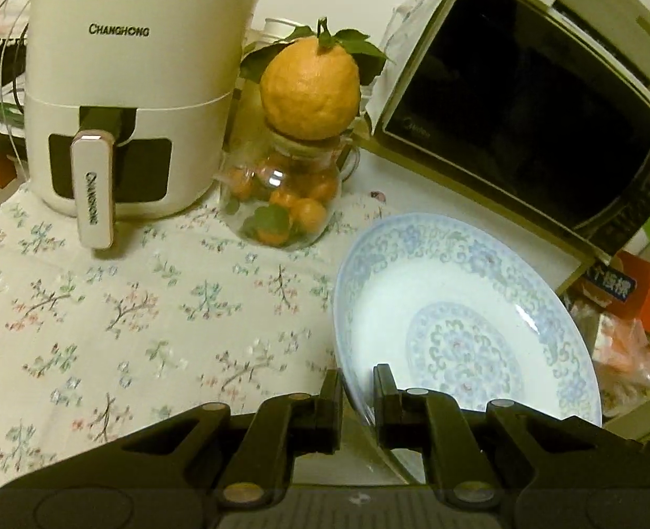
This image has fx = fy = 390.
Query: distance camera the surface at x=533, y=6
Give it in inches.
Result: 12.8
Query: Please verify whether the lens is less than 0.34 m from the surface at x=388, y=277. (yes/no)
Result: Yes.
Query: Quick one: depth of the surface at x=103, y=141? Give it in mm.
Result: 252
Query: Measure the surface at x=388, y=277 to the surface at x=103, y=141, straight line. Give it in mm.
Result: 231
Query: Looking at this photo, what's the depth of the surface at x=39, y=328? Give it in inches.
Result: 10.8
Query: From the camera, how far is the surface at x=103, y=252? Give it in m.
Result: 0.350
